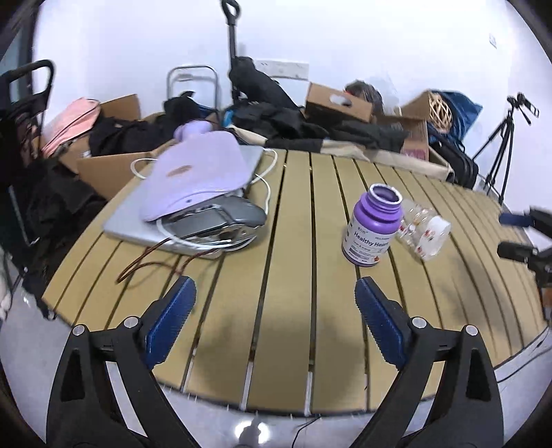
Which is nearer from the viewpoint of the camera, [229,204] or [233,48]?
[229,204]

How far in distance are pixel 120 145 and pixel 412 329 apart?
2.788ft

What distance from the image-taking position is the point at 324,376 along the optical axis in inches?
6.26

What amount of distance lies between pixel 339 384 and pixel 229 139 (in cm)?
42.3

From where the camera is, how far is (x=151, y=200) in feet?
0.905

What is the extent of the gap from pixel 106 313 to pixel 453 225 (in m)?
0.617

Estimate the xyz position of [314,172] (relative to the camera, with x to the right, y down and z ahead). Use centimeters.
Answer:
(8.6, -10.3, 44.2)

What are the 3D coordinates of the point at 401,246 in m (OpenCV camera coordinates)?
(0.199, 0.040, 0.290)

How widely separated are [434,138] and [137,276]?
1.080 m

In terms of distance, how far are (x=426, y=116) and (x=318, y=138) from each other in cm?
43.2

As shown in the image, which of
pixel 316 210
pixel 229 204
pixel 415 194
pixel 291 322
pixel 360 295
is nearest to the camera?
pixel 360 295

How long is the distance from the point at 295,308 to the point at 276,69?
3.256ft

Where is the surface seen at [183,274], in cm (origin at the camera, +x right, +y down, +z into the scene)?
(-11.2, 6.7, 23.9)

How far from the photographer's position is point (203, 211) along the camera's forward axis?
23.9 centimetres

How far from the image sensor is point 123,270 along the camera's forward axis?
0.760ft

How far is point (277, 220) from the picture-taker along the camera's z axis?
1.062 ft

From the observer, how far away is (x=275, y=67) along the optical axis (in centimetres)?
79.9

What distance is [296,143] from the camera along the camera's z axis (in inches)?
21.61

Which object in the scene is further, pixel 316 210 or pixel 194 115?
pixel 194 115

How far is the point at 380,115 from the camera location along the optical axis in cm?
58.5

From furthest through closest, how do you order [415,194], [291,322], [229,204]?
[415,194], [229,204], [291,322]

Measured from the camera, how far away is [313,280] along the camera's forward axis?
0.246 m

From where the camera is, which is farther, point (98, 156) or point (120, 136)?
point (120, 136)
